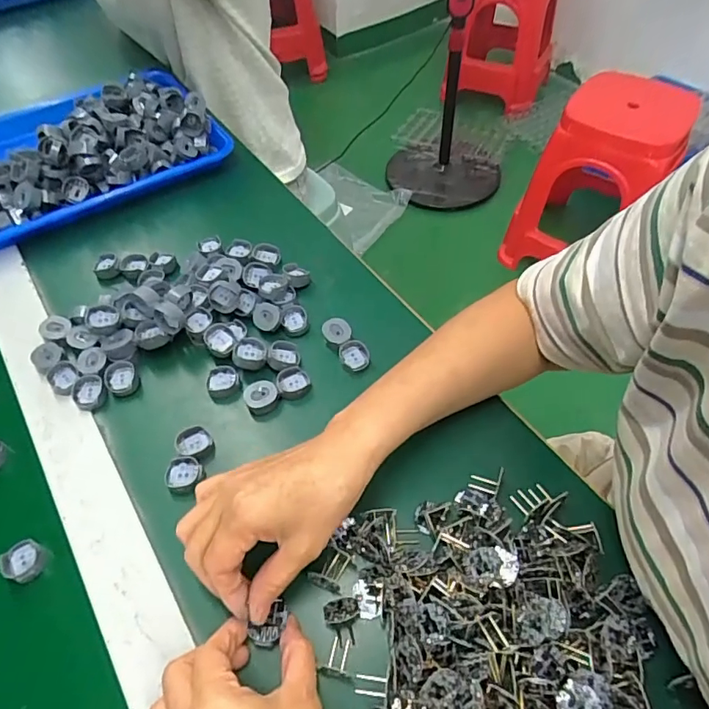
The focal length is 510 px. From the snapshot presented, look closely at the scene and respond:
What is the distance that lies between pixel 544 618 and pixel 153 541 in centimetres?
27.2

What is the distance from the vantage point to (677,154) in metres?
1.130

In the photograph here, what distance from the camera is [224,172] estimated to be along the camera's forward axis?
0.612 meters

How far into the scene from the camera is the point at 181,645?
33.8cm

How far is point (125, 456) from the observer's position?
415 mm

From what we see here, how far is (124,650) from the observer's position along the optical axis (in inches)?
13.25

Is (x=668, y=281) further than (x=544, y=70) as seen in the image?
No

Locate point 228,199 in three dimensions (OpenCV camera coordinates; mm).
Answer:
(-147, -181, 596)

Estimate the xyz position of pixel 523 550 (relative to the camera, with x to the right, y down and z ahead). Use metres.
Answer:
(0.117, 0.136, 0.354)

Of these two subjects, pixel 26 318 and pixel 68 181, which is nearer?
pixel 26 318

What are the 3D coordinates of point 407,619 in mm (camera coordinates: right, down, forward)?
(33, 166, 319)

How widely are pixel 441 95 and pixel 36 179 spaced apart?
1.723 meters

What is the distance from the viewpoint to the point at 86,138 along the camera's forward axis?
0.552 m

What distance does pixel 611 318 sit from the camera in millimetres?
323

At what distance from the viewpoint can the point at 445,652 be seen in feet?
1.056

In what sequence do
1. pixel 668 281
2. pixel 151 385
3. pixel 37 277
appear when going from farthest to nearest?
pixel 37 277 → pixel 151 385 → pixel 668 281

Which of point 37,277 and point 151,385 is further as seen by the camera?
point 37,277

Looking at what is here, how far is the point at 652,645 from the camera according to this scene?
32.8 centimetres

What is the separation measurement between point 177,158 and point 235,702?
0.544 metres

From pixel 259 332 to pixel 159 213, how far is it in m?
0.212

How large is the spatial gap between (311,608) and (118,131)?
1.778 feet

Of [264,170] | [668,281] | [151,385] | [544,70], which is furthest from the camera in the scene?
[544,70]
